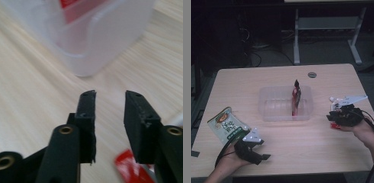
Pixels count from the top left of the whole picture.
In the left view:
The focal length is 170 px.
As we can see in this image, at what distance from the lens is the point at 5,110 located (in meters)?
0.199

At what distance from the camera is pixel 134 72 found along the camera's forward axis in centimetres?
21.3

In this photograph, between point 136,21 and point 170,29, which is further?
point 170,29

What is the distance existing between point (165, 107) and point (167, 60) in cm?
7.0

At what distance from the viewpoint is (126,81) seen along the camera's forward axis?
207 mm

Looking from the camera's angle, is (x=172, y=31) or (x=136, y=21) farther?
(x=172, y=31)

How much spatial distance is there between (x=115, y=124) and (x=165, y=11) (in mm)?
210

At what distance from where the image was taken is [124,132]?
0.176 meters

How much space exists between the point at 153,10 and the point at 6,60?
0.243 meters

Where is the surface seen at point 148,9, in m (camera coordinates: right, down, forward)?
(0.074, -0.107, 0.214)

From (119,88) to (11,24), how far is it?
212 mm

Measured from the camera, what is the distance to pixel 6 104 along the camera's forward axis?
0.203 meters

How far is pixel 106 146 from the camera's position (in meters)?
0.170

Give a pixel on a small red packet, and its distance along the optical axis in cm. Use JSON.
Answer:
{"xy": [130, 168], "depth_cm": 15.0}

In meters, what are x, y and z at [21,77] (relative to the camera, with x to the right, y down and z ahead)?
(-0.094, -0.019, 0.222)

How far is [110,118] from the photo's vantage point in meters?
0.185

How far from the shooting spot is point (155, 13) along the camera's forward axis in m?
0.266

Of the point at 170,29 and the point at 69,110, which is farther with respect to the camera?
the point at 170,29
